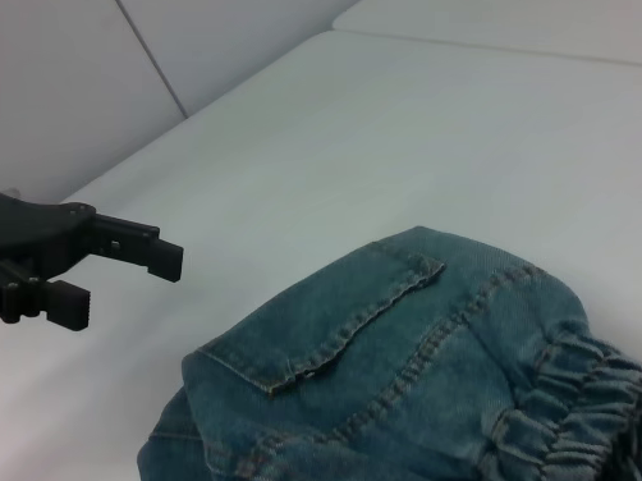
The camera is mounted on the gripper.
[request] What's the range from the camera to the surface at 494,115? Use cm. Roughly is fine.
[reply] 57 centimeters
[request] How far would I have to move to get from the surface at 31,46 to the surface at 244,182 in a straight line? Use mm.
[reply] 273 millimeters
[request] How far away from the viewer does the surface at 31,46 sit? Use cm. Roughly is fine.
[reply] 77 centimeters
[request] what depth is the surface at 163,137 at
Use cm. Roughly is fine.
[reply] 86 centimeters
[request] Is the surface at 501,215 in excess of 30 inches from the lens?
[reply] No
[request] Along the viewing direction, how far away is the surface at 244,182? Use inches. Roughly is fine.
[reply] 27 inches
